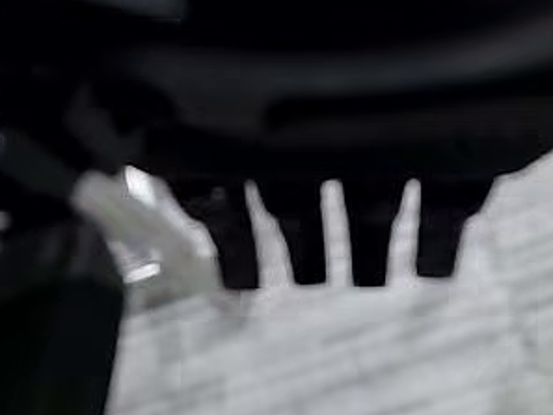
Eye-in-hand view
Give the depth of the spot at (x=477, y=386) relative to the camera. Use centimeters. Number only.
54.9

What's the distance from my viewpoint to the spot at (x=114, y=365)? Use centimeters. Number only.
10.3

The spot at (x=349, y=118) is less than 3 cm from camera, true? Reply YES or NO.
NO

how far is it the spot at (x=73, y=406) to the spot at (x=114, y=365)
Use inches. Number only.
0.4

